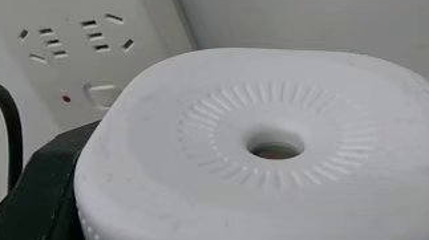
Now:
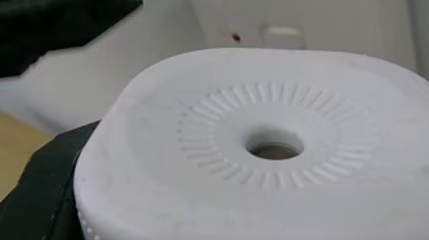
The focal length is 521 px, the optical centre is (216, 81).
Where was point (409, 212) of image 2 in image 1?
on the gripper
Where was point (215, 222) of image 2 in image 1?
on the gripper
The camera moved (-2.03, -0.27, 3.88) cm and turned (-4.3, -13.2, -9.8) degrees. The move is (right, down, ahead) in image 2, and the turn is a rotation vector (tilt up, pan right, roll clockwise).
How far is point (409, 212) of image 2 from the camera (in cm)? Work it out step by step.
Same point in image 1: it moves with the camera, so can't triangulate
Estimated depth ≈ 6.2 cm
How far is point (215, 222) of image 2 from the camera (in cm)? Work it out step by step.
Same point in image 1: it moves with the camera, so can't triangulate
Estimated depth ≈ 6.0 cm
